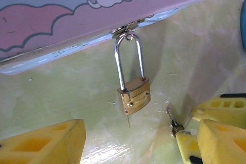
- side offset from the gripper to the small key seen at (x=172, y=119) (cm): right 3
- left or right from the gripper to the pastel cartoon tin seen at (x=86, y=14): left
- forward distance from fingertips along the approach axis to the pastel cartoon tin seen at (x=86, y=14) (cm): 1
